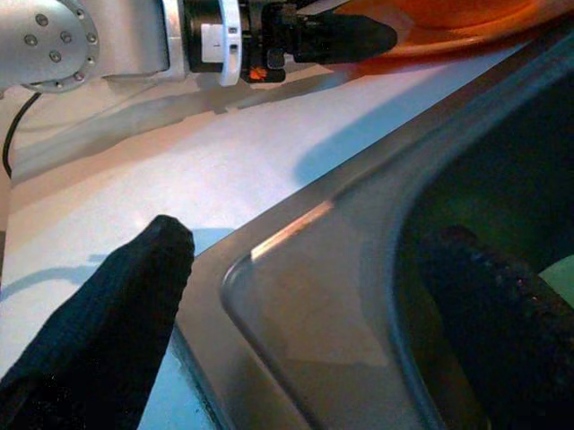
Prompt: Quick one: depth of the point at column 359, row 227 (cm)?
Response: 14.8 cm

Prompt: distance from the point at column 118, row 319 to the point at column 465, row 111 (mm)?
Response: 191 mm

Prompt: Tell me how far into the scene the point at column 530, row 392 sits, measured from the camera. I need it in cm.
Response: 6.2 cm

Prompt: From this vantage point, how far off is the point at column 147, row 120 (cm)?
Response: 30.2 cm

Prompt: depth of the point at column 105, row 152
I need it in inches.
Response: 11.1 in

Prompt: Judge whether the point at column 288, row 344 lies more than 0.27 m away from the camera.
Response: No

